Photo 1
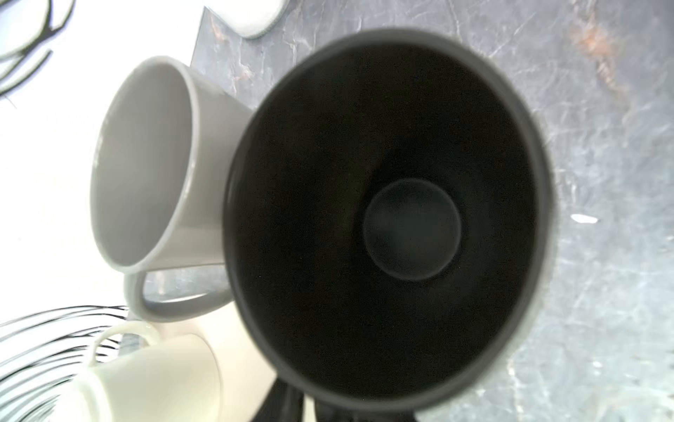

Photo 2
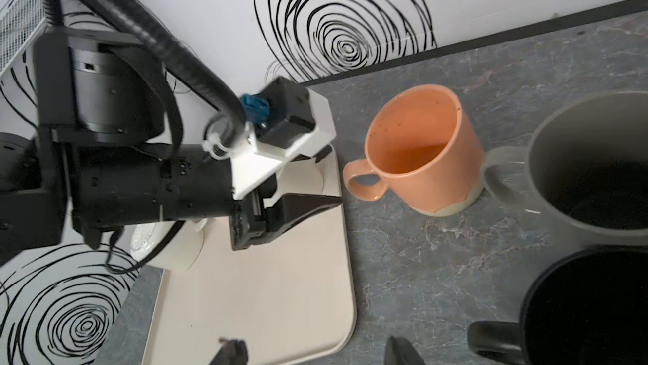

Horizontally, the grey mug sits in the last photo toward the right.
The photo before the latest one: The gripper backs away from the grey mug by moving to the right.
